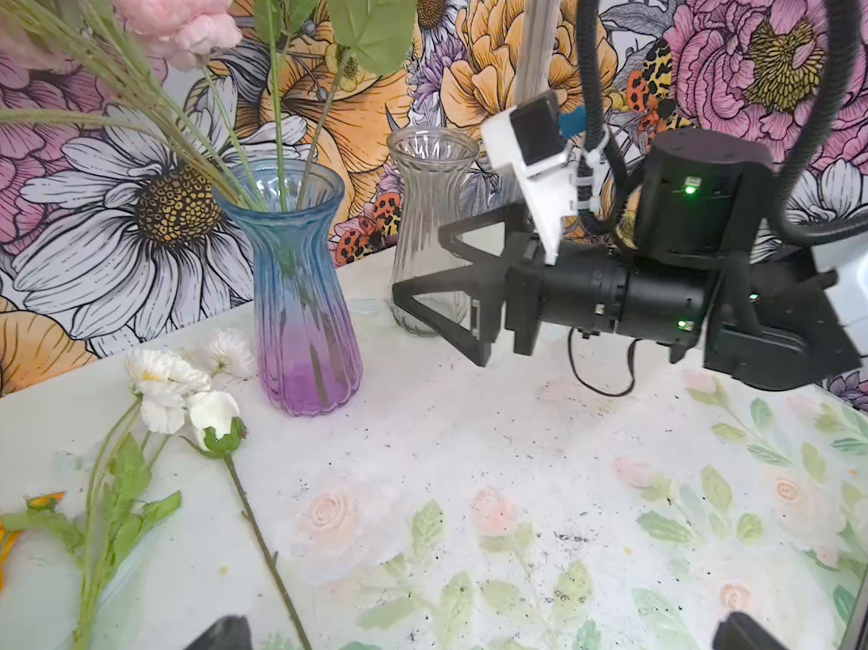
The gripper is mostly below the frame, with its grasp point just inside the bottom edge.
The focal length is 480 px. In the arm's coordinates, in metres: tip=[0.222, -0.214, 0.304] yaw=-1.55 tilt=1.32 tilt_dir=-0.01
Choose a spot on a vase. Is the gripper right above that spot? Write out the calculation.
Vase: pixel (306, 340)
Where the gripper would land: below the image
Error right in the image ≈ -0.146 m
Error up in the image ≈ 0.327 m
Image right, in the arm's axes = (cos(yaw), sin(yaw)) = (cos(-1.55), sin(-1.55)) = (0.021, -1.000)
Image up, in the arm's axes = (-sin(yaw), cos(yaw)) = (1.000, 0.021)
Move = error right × image right + error up × image up = -0.146 × (0.021, -1.000) + 0.327 × (1.000, 0.021) = (0.324, 0.153) m
New position = tip + move = (0.222, -0.214) + (0.324, 0.153) = (0.546, -0.061) m
Distance to move = √(0.324² + 0.153²) = 0.358 m
Lined up (within 0.02 m)? 0.358 ≥ 0.02, so no
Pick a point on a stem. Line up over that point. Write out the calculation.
Stem: pixel (249, 514)
Where the gripper would land: below the image
Error right in the image ≈ -0.175 m
Error up in the image ≈ 0.206 m
Image right, in the arm's axes = (cos(yaw), sin(yaw)) = (cos(-1.55), sin(-1.55)) = (0.021, -1.000)
Image up, in the arm's axes = (-sin(yaw), cos(yaw)) = (1.000, 0.021)
Move = error right × image right + error up × image up = -0.175 × (0.021, -1.000) + 0.206 × (1.000, 0.021) = (0.202, 0.179) m
New position = tip + move = (0.222, -0.214) + (0.202, 0.179) = (0.424, -0.035) m
Distance to move = √(0.202² + 0.179²) = 0.270 m
Lined up already (within 0.02 m)? 0.270 ≥ 0.02, so no
